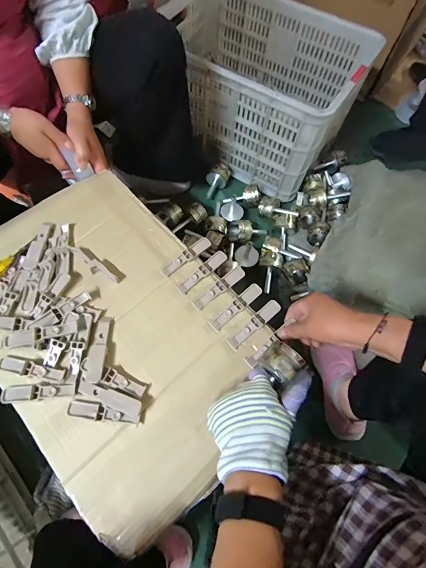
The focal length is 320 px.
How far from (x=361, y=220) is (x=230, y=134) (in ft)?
1.337

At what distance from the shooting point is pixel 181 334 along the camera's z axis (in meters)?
0.487

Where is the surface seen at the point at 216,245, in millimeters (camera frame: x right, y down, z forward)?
(7, -102, 829)

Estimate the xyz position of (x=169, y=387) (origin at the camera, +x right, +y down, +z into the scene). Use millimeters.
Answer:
(-62, 148, 458)

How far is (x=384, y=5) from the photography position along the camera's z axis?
0.931m

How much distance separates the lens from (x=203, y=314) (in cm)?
49.5

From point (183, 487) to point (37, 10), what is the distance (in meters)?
0.803

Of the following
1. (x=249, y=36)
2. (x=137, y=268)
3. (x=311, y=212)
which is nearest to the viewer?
(x=137, y=268)

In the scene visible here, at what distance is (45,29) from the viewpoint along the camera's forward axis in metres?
0.549

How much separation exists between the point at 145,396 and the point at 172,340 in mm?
87

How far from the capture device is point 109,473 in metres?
0.403

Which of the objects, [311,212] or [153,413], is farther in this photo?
[311,212]

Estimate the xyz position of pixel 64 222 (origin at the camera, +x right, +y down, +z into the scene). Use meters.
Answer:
(-0.259, -0.108, 0.541)

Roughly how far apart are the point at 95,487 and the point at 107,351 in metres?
0.166

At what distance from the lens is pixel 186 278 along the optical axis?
51.1 centimetres

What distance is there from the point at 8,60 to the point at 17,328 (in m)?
0.479

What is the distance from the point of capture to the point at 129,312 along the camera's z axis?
495 millimetres

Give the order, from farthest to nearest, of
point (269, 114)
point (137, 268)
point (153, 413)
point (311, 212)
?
1. point (311, 212)
2. point (269, 114)
3. point (137, 268)
4. point (153, 413)

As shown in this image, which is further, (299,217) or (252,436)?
(299,217)

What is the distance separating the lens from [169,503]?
0.401 metres

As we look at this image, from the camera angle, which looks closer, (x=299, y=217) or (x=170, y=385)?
(x=170, y=385)

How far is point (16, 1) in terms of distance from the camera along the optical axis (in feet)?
1.619

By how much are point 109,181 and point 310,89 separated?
74.4 centimetres
